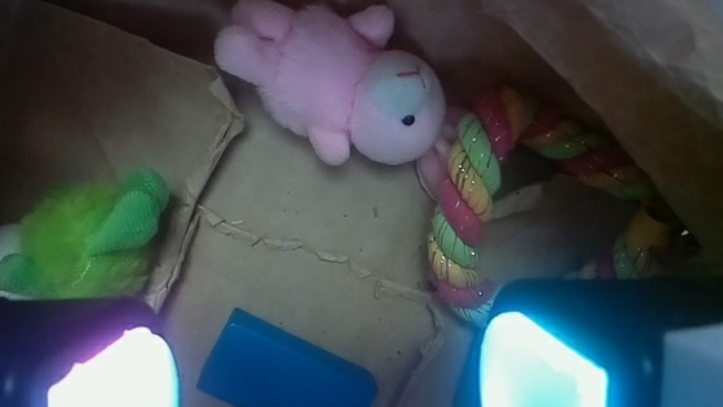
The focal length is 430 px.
Operator: In the image, should the pink plush at 320,68 move up or down to reach the green plush at 83,245?
Robot: down
Operator: If the pink plush at 320,68 stays put, which way does the green plush at 83,245 go to reach it, right or left?
Robot: right
Operator: Is the pink plush at 320,68 wider than a width of 4 in?
Robot: no
